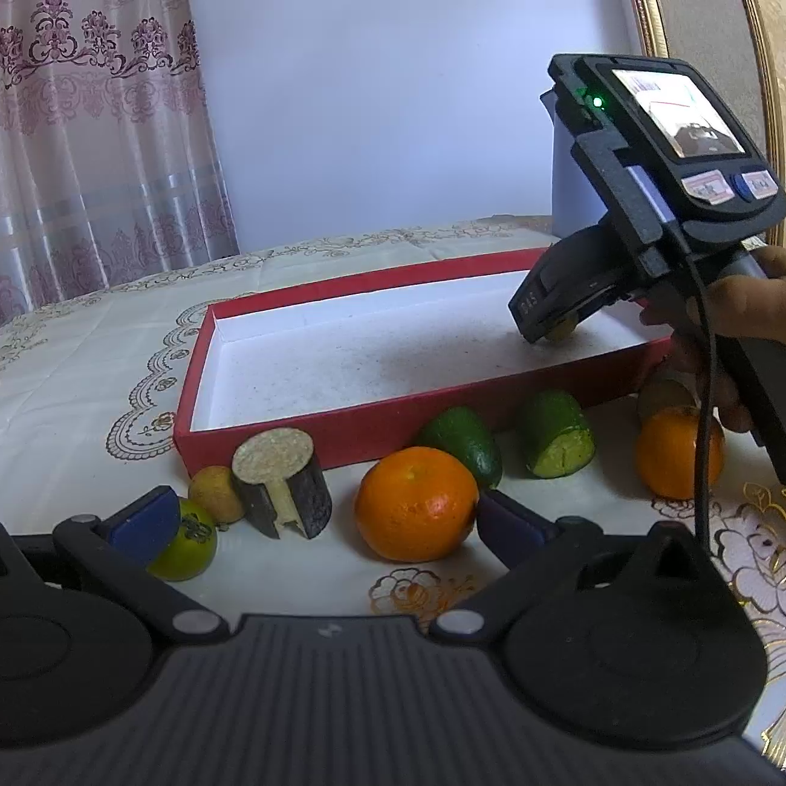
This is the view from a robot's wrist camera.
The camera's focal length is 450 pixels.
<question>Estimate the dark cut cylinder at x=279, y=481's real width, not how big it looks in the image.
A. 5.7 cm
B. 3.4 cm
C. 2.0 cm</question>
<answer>B.</answer>
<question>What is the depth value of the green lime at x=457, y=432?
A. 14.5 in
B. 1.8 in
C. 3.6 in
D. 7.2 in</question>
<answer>D.</answer>
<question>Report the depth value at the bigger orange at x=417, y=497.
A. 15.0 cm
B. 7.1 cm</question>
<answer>A.</answer>
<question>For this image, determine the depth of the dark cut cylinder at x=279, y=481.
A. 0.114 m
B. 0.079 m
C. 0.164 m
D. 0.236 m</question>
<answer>C.</answer>
